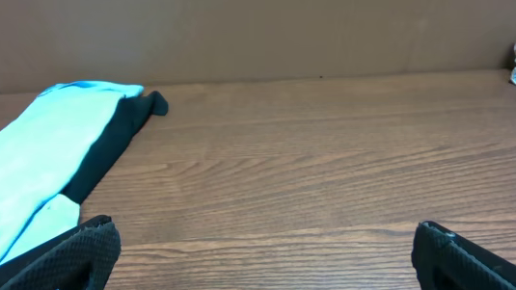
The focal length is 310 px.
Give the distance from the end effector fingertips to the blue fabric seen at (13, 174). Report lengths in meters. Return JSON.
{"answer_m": 0.384}
